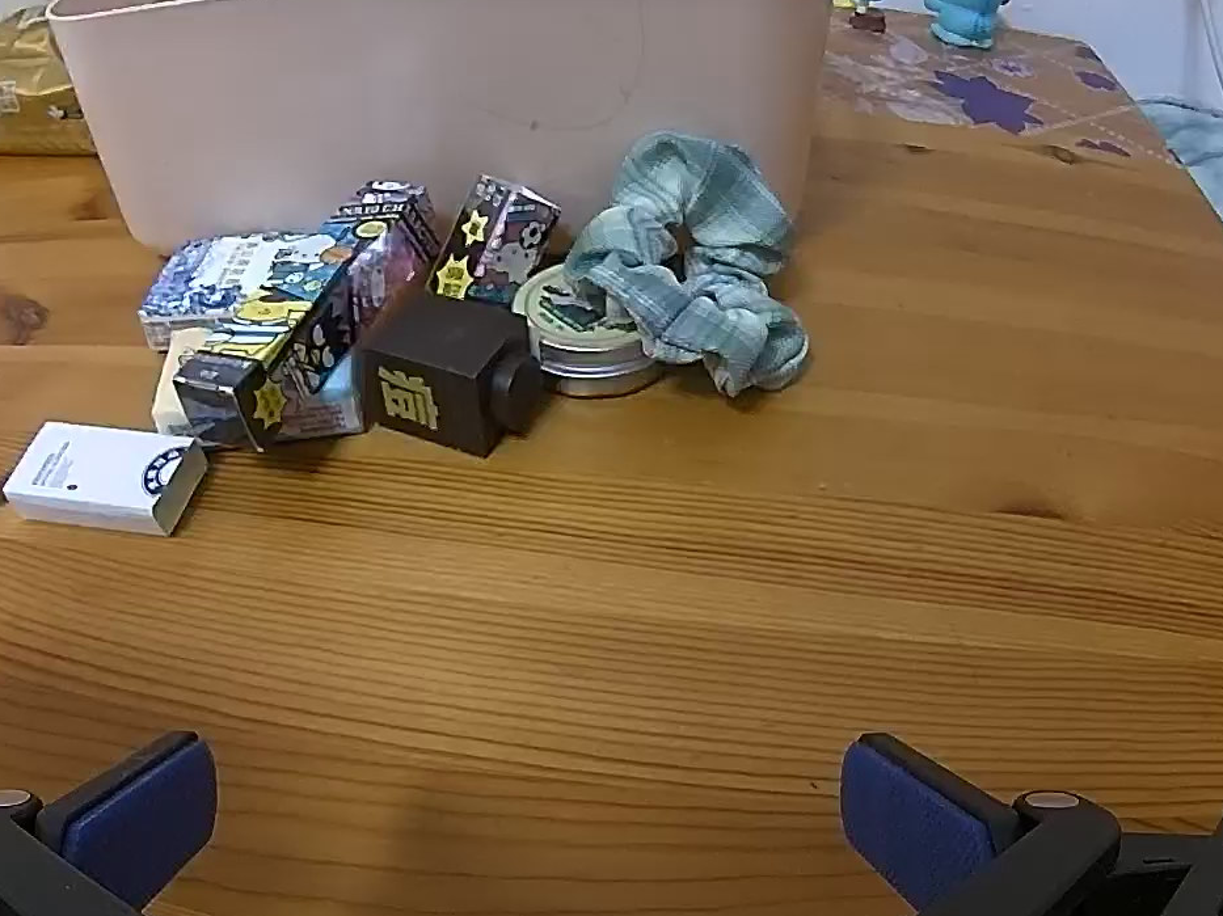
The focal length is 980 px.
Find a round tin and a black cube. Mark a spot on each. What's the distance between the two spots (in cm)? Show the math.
Round tin: at (598, 342), depth ≈ 29.0 cm
Black cube: at (447, 381), depth ≈ 27.4 cm
Offset in the image plane ≈ 4.6 cm
Depth offset = 29.0 - 27.4 = 1.6 cm
Total distance = √(offset in the image plane² + depth offset²) = √(4.6² + 1.6²) = 4.9 cm
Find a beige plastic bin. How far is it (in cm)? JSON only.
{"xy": [447, 41], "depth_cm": 28.4}
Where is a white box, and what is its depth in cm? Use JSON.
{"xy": [106, 480], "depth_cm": 27.2}
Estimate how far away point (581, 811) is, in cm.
21.2
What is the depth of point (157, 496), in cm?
26.6
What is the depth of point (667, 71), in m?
0.29
